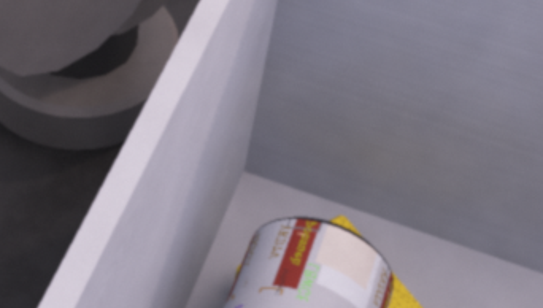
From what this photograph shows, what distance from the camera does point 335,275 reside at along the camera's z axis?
49.8 cm

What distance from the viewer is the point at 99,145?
0.632 metres

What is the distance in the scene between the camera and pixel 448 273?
617mm

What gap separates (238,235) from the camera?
613 mm

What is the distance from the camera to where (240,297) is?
49.9 cm

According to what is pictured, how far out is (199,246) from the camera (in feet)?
1.825

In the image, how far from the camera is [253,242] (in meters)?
0.527
